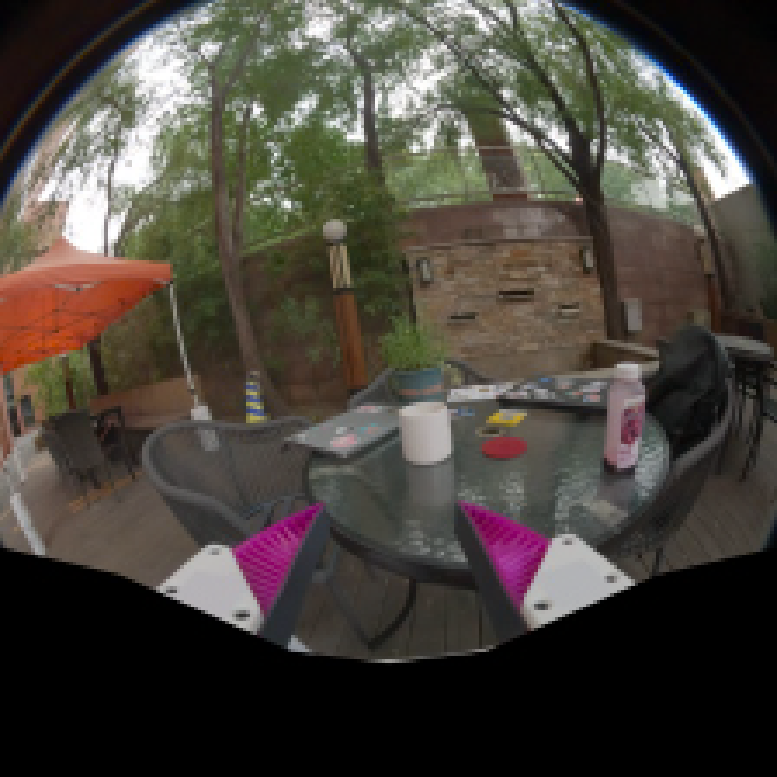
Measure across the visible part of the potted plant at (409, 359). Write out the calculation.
Real size ≈ 16.1 cm
Opposite edges: (386, 359), (442, 359)
Size in the image = 442 - 386 = 56 px
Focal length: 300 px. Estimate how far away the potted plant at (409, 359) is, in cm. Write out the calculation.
Depth = focal length × real size / size in the image = 300 × 16.1 / 56 = 86.2 cm
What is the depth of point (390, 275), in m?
3.16
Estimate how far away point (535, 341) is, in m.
3.43
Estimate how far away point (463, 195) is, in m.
3.23
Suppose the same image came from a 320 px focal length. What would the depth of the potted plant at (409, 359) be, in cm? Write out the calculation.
Depth = focal length × real size / size in the image = 320 × 16.1 / 56 = 92.0 cm
